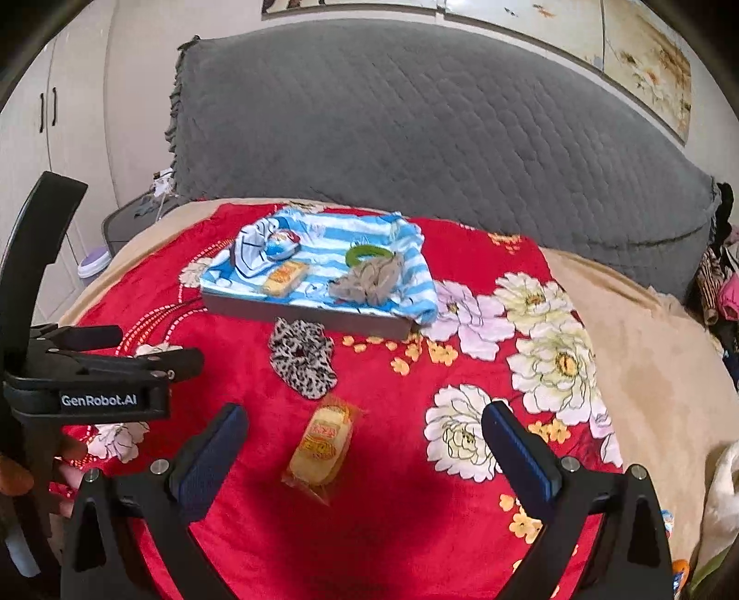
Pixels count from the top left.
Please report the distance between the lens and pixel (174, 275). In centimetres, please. about 41.1 centimetres
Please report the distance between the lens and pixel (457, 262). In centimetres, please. about 48.9 centimetres
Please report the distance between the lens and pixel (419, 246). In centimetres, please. about 44.4 centimetres
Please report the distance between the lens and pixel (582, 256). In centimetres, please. about 67.4 centimetres
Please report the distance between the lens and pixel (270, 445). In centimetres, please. about 24.2 centimetres
